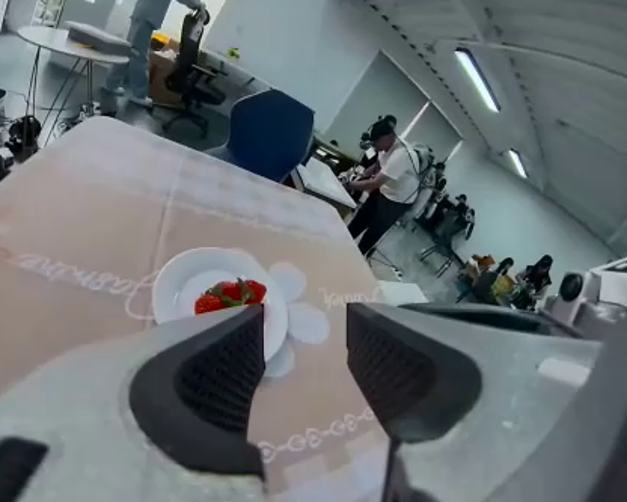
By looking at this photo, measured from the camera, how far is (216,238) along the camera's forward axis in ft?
1.02

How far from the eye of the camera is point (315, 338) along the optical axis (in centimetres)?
29.8

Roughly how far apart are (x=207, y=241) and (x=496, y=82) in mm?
3707

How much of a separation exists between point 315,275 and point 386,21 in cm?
406.7

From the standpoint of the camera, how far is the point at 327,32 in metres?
2.25

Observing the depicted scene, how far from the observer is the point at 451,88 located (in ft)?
10.24

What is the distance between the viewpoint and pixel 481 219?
422.7cm

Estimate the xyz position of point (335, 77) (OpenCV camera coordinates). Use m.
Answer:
(0.357, -2.582, 2.769)

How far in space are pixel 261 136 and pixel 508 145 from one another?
508.2 centimetres

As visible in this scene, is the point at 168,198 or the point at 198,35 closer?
the point at 168,198

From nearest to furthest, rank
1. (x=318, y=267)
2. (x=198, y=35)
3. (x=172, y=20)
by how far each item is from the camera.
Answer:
(x=318, y=267), (x=198, y=35), (x=172, y=20)

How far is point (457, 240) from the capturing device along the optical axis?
176.43 inches

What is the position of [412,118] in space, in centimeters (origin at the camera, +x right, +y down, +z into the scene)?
(191.2, -241.2, 359.8)

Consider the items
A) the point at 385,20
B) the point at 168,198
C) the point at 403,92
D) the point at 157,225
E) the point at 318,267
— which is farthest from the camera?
the point at 403,92

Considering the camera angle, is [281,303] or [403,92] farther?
[403,92]

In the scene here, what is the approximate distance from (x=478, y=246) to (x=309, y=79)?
4576mm

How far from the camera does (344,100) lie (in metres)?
3.06

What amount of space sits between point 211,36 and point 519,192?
6.26 m

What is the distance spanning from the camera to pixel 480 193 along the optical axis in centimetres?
424.9

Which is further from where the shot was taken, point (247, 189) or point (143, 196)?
point (247, 189)

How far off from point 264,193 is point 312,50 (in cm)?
328.5

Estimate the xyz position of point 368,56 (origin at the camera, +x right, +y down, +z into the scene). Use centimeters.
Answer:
(89.8, -293.1, 262.6)

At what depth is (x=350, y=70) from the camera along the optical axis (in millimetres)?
2733
